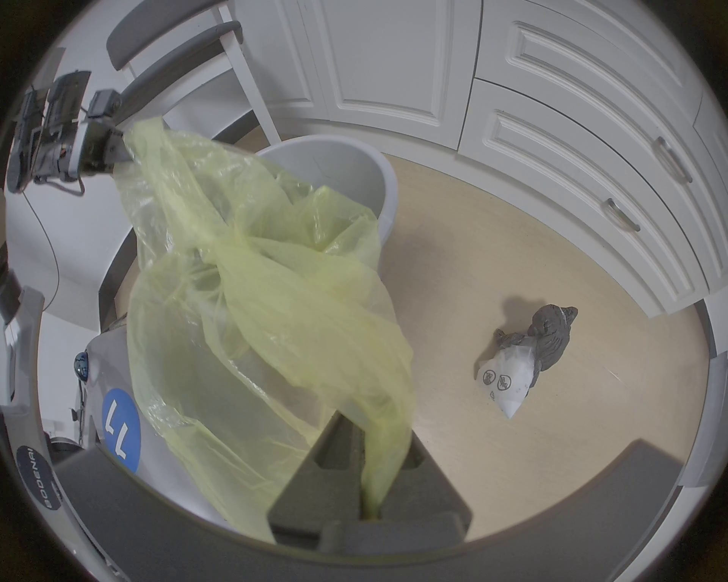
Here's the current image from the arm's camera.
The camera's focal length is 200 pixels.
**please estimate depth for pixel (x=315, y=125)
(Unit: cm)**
53.5 cm

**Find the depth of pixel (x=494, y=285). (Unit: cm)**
34.7 cm

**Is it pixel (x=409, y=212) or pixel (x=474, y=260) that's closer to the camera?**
Pixel (x=474, y=260)

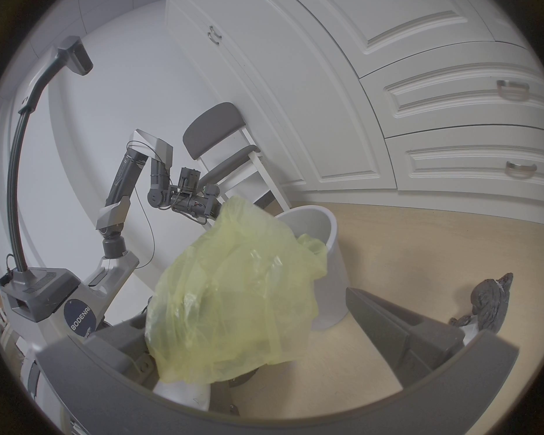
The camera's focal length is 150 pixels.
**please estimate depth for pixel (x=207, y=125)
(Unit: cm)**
75.2 cm

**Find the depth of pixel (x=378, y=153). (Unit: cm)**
39.0 cm

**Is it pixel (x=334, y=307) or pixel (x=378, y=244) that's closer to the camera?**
Pixel (x=334, y=307)

